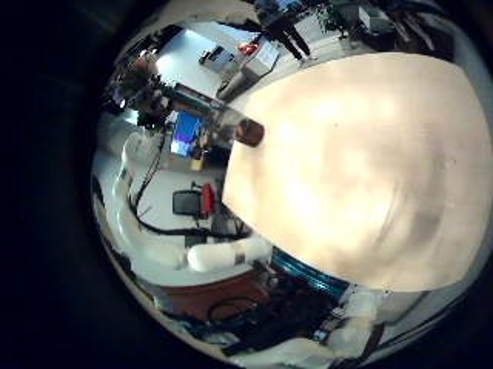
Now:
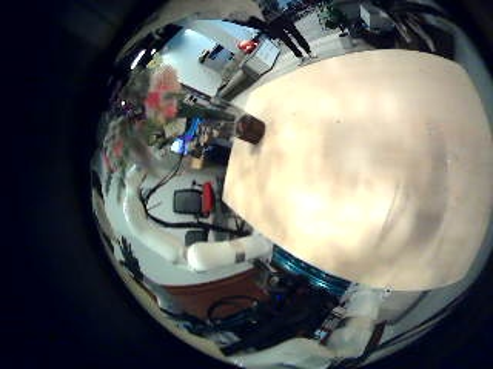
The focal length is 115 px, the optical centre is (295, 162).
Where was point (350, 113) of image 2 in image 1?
[349, 115]
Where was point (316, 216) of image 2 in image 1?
[316, 218]
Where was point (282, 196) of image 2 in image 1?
[282, 198]
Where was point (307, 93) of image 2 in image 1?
[306, 95]
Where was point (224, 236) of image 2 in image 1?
[223, 237]
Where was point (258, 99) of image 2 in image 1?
[257, 101]
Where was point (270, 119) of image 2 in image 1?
[269, 122]
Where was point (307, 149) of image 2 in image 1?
[306, 152]
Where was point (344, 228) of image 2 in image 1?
[343, 230]
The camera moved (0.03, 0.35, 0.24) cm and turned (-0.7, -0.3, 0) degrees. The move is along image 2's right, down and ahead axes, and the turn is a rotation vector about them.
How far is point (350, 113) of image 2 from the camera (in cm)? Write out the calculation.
In image 1: (349, 115)
Lens distortion: too large to triangulate
Depth ~ 29.3 cm
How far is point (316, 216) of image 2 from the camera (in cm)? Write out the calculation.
In image 1: (316, 218)
Lens distortion: small
Corrected for the turn = (316, 218) rotated by (0.7, 0.3, 0) degrees = (316, 216)
Disparity in x = 316 - 316 = 0 px, too small to triangulate
Depth ~ 29.4 cm
